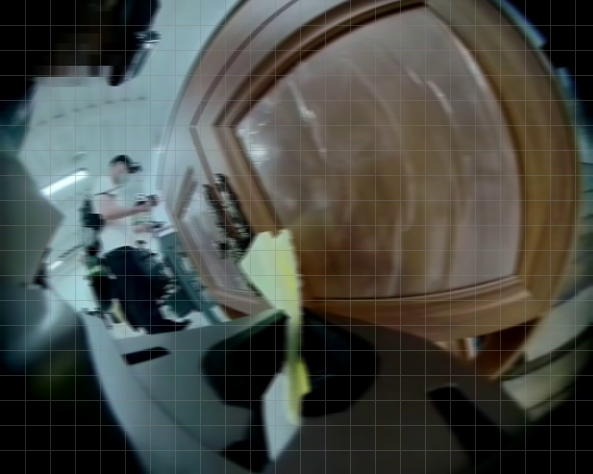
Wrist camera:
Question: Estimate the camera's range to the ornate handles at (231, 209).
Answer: Roughly 12.0 cm from the viewpoint.

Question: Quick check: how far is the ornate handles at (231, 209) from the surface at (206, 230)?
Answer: Looks like 11.2 cm.

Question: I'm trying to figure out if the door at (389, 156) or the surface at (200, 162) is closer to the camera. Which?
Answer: The door at (389, 156) is closer.

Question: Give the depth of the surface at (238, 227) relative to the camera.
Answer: 12.4 cm from the camera.

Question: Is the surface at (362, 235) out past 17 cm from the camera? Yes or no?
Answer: no

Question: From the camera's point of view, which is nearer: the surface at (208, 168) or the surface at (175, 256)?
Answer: The surface at (208, 168) is closer to the camera.

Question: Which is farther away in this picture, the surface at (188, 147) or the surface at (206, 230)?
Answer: It's the surface at (206, 230).

